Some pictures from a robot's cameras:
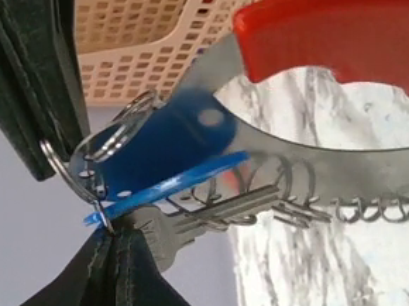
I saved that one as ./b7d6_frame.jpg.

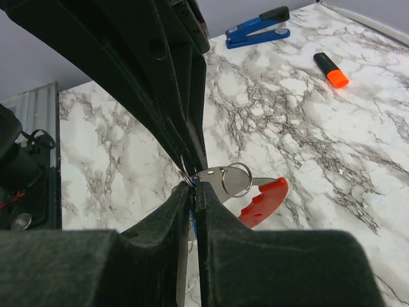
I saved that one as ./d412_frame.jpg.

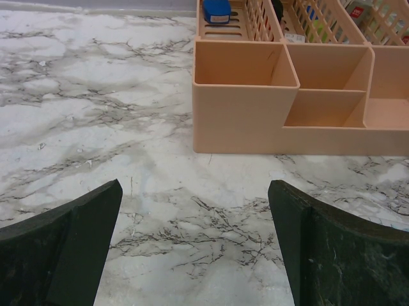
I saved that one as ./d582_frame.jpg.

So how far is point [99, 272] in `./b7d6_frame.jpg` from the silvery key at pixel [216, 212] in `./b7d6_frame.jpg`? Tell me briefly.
I get 5.1 centimeters.

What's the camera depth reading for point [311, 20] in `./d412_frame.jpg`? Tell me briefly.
61.9 centimeters or so.

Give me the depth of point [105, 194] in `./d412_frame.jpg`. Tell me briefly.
It's 38.8 centimeters away.

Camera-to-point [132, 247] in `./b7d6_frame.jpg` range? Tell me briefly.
That's 12.4 centimeters.

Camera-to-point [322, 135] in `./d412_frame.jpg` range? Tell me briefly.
Somewhere near 39.6 centimeters.

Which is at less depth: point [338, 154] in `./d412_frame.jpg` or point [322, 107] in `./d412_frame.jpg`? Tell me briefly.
Point [338, 154] in `./d412_frame.jpg` sits closer.

